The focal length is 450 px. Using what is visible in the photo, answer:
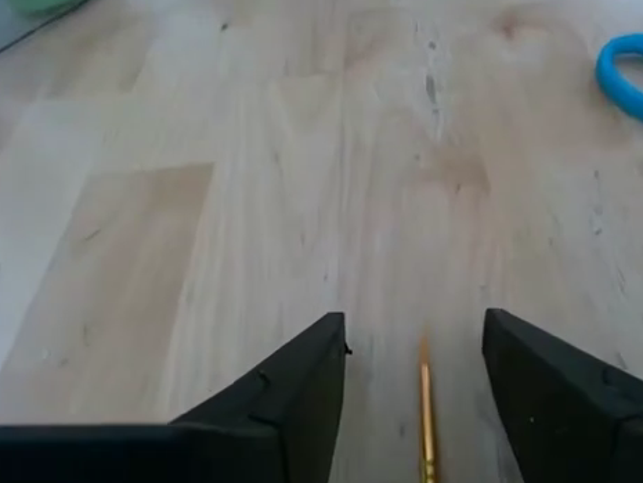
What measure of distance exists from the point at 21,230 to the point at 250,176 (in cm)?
8.2

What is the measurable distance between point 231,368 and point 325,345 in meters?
0.043

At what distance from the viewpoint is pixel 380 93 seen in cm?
16.8

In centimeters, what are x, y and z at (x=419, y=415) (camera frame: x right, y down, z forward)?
(2.3, 4.0, 10.1)

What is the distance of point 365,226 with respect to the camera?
135 millimetres

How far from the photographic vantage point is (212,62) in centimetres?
20.3

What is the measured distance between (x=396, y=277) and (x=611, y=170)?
7.4 centimetres

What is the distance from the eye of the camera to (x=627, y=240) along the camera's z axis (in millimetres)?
113

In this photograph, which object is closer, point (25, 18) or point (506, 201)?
point (506, 201)

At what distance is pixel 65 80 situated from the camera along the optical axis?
0.218 m

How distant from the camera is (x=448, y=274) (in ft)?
0.391

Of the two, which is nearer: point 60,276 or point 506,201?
point 506,201

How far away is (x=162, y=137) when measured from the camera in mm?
179

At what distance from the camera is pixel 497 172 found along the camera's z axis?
0.445 feet

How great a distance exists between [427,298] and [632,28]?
5.59 inches

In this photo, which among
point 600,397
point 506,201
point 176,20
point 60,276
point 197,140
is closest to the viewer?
point 600,397

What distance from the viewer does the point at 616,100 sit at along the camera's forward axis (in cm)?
13.9

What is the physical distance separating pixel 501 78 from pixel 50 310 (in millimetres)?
169

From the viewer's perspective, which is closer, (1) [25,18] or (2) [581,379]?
(2) [581,379]

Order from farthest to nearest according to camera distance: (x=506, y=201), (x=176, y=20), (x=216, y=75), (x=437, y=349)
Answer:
(x=176, y=20), (x=216, y=75), (x=506, y=201), (x=437, y=349)

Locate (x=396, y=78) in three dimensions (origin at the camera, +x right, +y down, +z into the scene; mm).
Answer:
(29, -63, 171)

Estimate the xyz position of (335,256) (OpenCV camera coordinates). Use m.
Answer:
(0.004, 0.004, 0.131)

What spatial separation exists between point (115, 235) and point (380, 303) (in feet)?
0.302
